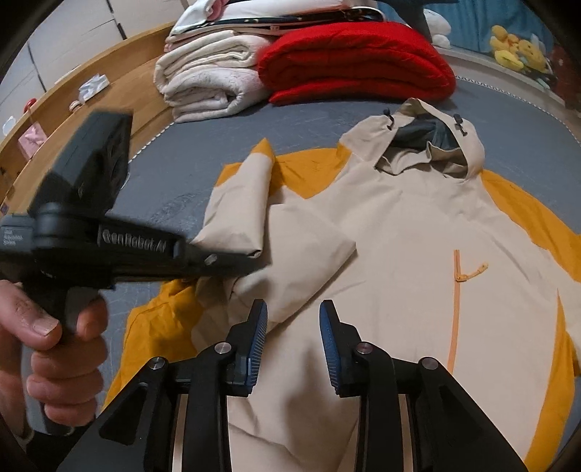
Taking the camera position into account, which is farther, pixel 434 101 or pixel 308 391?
pixel 434 101

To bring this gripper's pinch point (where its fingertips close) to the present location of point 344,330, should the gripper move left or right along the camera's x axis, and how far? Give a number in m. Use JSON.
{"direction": "right", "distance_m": 0.023}

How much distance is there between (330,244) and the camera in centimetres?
22.5

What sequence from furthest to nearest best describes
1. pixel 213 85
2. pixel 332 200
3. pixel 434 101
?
1. pixel 213 85
2. pixel 434 101
3. pixel 332 200

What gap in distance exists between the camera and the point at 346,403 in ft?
0.515

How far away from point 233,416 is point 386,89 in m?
0.736

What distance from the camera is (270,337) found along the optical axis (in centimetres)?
21.3

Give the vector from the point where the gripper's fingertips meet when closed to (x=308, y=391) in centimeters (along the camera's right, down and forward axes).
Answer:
(1.5, 9.5, 4.3)

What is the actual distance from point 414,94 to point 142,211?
78.1 centimetres

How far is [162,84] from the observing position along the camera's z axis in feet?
2.454

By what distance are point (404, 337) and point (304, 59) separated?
2.195 feet

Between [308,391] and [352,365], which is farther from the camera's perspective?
[308,391]

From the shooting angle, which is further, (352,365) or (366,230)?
(366,230)

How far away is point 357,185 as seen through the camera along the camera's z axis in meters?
0.288

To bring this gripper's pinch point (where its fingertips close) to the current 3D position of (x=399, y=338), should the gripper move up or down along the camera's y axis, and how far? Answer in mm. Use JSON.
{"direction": "down", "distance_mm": 50}

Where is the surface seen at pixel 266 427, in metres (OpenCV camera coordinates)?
(-0.022, 0.164, 0.153)

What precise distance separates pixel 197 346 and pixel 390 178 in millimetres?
332

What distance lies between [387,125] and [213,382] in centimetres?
35.9

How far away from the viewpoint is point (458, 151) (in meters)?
0.232

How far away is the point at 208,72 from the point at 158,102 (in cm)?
43.5

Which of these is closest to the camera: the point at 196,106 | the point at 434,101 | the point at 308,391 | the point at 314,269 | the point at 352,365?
the point at 352,365

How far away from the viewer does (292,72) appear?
52.4 centimetres

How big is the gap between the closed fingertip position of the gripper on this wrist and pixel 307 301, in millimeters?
101

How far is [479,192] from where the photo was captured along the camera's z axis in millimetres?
228

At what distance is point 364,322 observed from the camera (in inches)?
7.78

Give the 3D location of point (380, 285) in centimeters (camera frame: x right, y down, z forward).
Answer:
(9.0, 4.0, 21.4)

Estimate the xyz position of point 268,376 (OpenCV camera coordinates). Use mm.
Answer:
(-22, 124, 188)
